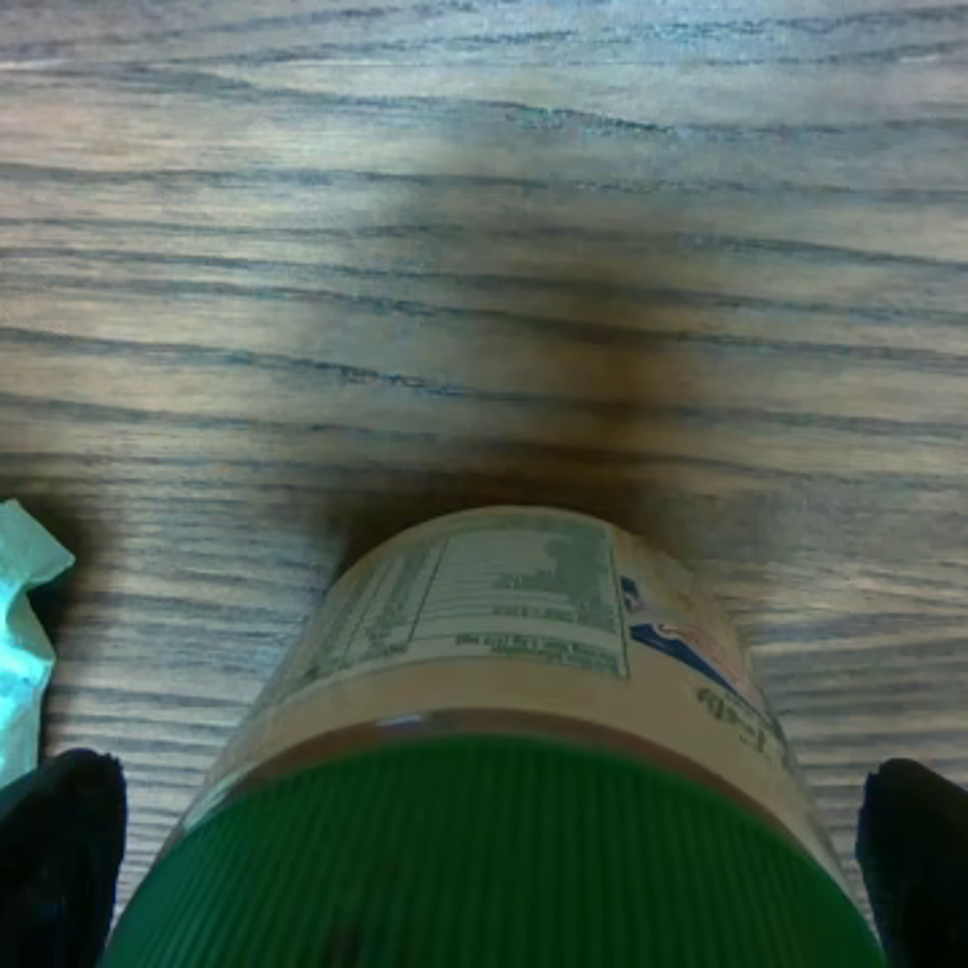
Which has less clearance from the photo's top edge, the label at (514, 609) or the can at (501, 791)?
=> The label.
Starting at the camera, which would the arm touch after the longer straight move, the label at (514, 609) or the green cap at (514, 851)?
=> The label.
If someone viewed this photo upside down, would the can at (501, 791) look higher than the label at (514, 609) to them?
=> Yes.
